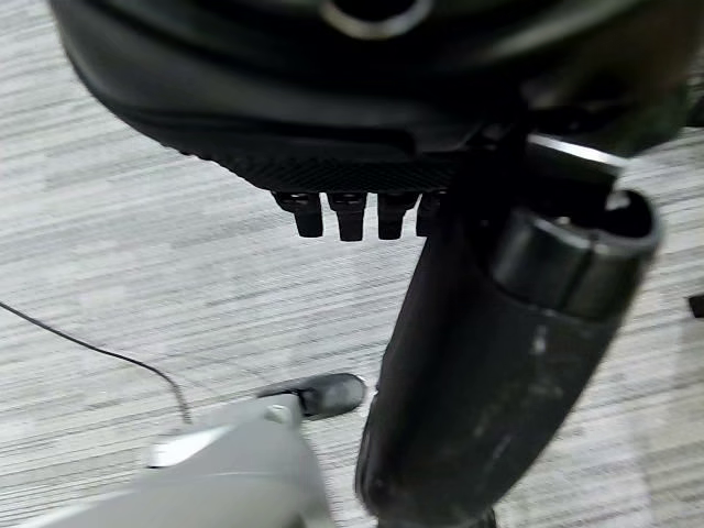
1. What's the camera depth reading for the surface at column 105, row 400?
58.5 cm
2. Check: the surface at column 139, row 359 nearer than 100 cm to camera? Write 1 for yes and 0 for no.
1
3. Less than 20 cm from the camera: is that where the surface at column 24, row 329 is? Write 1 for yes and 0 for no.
0
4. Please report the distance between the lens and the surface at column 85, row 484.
55.7 cm
